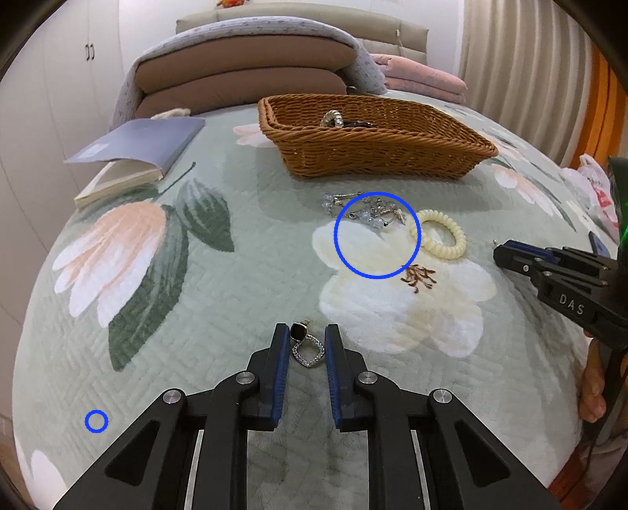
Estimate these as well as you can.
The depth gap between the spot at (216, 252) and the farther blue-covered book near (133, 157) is 6 cm.
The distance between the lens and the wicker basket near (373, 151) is 21 cm.
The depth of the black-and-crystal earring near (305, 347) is 12 cm.
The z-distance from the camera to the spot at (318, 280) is 15 cm.
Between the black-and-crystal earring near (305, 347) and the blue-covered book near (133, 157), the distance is 31 cm.
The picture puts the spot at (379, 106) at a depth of 31 cm.
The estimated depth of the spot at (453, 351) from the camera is 12 cm.
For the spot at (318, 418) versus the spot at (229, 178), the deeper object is the spot at (229, 178).
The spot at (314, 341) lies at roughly 13 cm from the camera.
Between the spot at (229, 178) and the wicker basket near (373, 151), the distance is 15 cm.
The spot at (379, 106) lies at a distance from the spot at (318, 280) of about 33 cm.
